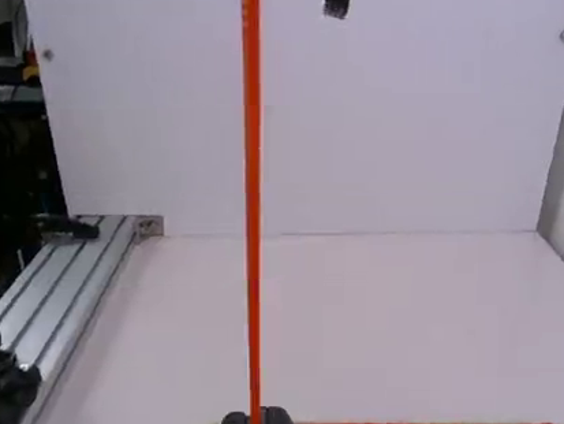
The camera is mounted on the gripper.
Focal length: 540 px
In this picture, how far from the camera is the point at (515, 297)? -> about 718 millimetres
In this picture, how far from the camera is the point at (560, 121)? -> about 813 millimetres
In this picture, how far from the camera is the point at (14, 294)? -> about 665 millimetres
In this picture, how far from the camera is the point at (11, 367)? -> about 511 millimetres
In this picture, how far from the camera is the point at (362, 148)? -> about 821 millimetres
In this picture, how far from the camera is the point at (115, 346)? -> about 622 millimetres
